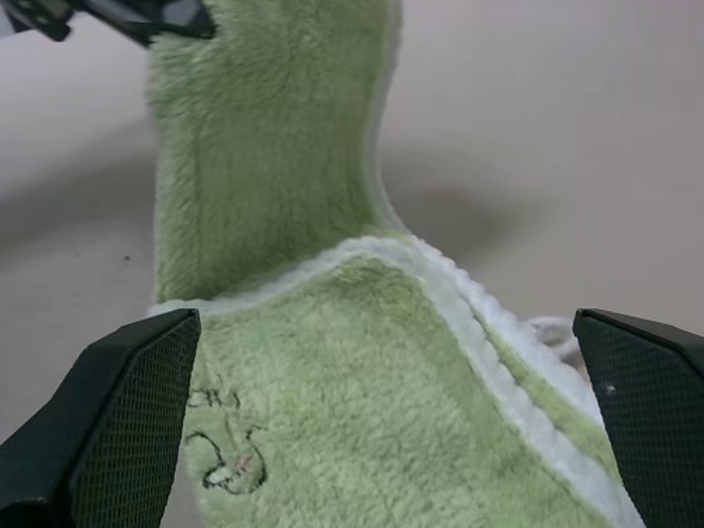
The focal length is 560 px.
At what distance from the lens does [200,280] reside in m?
0.222

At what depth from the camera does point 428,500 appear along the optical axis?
0.152m

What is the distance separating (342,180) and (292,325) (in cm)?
7.3

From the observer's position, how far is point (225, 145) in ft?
0.687

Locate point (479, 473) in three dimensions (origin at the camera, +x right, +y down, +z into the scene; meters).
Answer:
(0.035, 0.059, 0.156)

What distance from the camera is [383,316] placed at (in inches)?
8.15

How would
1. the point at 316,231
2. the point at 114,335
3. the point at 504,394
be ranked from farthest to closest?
the point at 316,231 → the point at 504,394 → the point at 114,335

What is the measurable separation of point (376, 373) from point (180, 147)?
0.351 feet

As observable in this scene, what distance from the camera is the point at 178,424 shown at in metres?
0.090

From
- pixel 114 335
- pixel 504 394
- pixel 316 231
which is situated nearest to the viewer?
pixel 114 335

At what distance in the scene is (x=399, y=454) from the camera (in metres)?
0.163

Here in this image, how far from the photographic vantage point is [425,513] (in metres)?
0.150

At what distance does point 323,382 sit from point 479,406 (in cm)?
5.1

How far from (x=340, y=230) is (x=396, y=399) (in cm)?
9.3

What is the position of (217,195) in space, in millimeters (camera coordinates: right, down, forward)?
(-52, -27, 214)

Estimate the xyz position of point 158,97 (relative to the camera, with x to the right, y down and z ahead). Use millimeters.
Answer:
(-69, -59, 196)

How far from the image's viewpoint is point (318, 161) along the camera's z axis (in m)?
0.236

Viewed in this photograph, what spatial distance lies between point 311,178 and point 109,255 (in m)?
0.113

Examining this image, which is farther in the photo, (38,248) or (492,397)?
(38,248)

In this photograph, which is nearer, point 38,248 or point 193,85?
point 193,85

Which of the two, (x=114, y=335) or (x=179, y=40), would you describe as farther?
(x=179, y=40)

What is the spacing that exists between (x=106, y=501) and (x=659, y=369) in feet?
0.243

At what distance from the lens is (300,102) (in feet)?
0.724
